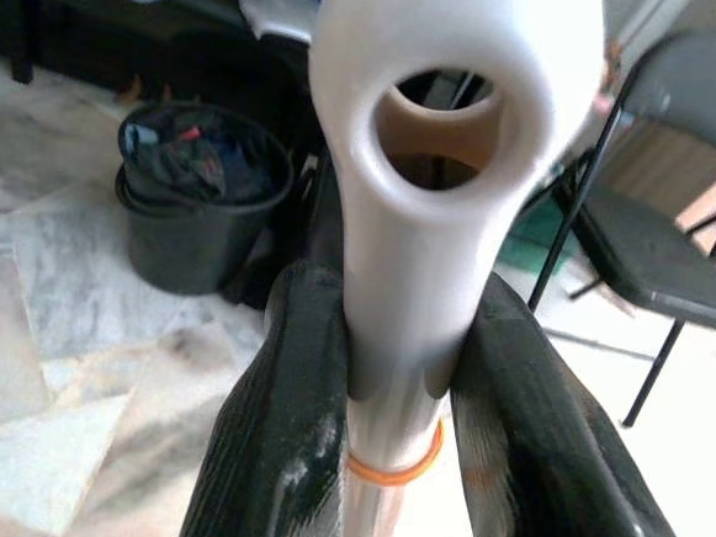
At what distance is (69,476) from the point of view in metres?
0.73

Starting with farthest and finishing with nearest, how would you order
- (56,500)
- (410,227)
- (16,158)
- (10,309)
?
(16,158) > (10,309) > (56,500) > (410,227)

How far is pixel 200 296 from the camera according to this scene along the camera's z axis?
100.3 cm

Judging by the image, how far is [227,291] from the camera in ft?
3.33

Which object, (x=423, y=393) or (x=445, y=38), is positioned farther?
(x=423, y=393)

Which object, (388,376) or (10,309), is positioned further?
(10,309)

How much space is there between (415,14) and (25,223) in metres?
1.09

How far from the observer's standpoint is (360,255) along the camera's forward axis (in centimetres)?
6.8

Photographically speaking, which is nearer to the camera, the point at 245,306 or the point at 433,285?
the point at 433,285

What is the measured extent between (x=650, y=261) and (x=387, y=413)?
3.554ft

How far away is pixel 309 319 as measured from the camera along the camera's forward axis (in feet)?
0.26

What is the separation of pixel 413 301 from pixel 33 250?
1050 mm

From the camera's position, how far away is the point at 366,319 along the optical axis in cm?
7.3

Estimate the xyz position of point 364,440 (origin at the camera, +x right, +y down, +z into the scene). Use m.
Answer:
(0.001, 0.035, 0.102)

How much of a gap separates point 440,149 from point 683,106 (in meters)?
1.22

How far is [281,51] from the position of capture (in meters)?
0.86

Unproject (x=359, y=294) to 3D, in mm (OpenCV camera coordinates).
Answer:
(0, 4, 72)

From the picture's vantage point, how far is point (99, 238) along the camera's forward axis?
990 mm

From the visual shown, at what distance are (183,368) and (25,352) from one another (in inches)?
9.84

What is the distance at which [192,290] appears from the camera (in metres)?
0.98

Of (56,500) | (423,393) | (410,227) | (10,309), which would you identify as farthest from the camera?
(10,309)

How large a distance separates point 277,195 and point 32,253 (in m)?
0.47

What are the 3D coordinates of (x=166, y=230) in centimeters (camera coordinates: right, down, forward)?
(-32.2, -6.4, 83.5)
